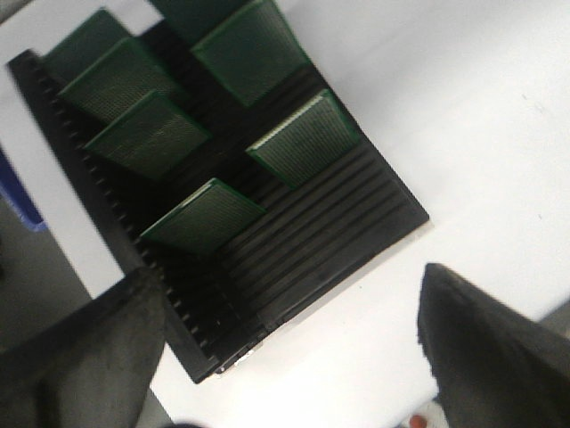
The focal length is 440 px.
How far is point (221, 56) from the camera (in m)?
0.290
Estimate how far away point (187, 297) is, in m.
0.276
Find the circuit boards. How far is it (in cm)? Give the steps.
Location: (303, 137)
Edge pixels: (271, 171), (343, 115)
Size in pixels = sqrt((343 - 271)**2 + (171 - 115)**2) = 91 px
True size ~ 6.0 cm
Distance from the camera = focal length * true size / size in pixels = 440 * 6.0 / 91 = 29.0 cm
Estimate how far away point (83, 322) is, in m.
0.081
